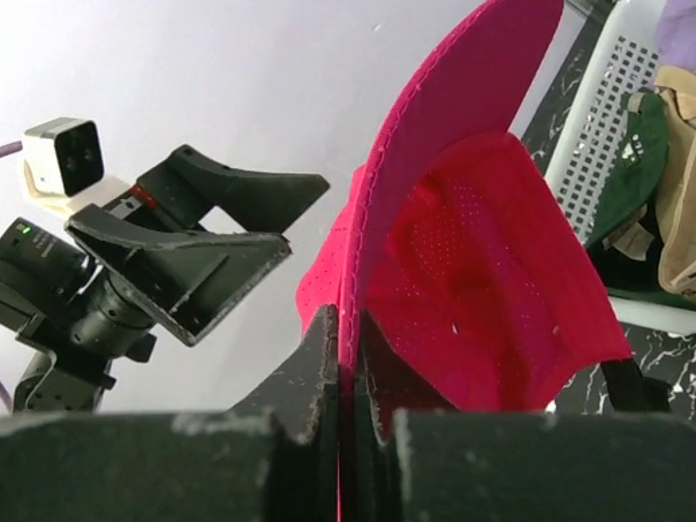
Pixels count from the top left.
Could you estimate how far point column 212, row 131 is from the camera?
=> About 0.725 meters
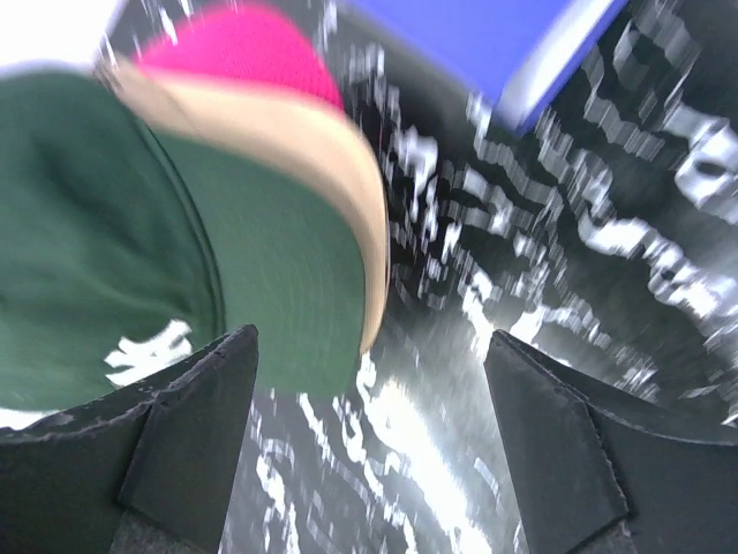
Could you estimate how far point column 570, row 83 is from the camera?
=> About 0.259 meters
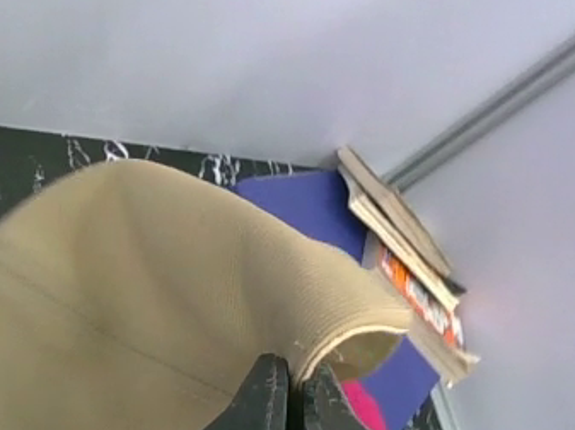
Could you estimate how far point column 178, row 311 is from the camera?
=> About 0.187 meters
